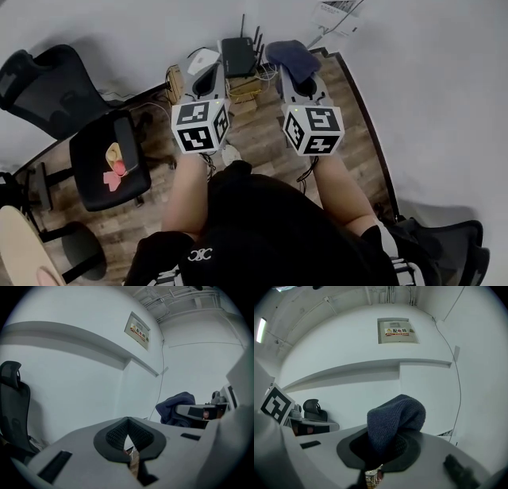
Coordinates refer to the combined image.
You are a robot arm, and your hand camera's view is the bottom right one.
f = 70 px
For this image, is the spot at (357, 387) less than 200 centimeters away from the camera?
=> yes
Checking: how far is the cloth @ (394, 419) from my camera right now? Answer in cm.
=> approx. 6.3 centimeters
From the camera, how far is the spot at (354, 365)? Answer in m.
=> approx. 0.633 meters
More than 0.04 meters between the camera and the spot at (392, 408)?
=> yes
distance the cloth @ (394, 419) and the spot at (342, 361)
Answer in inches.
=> approx. 29.9 inches
